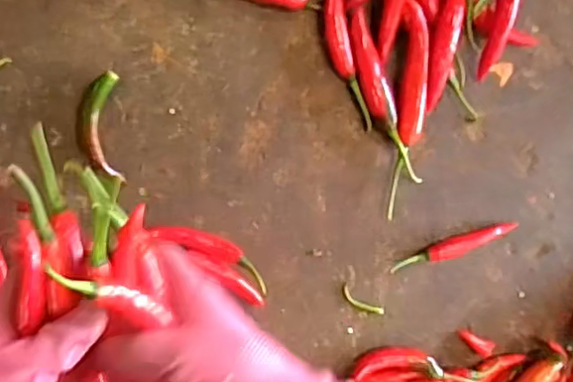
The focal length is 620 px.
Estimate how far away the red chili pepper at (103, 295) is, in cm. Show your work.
Edges: (46, 265), (158, 328)
Physical span ≈ 7.2 cm
Apparent span = sqrt((158 - 46)^2 + (328 - 265)^2) = 129 px
Distance from the camera = focal length * physical span / apparent span = 620 * 7.2 / 129 = 34.6 cm
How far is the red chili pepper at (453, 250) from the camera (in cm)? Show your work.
Edges: (392, 267), (517, 226)
Physical span ≈ 11.7 cm
Apparent span = sqrt((517 - 392)^2 + (267 - 226)^2) = 132 px
Distance from the camera = focal length * physical span / apparent span = 620 * 11.7 / 132 = 55.0 cm
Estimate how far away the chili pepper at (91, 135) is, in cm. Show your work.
Edges: (108, 70), (114, 180)
Physical span ≈ 9.0 cm
Apparent span = sqrt((114 - 108)^2 + (180 - 70)^2) = 110 px
Distance from the camera = focal length * physical span / apparent span = 620 * 9.0 / 110 = 50.7 cm
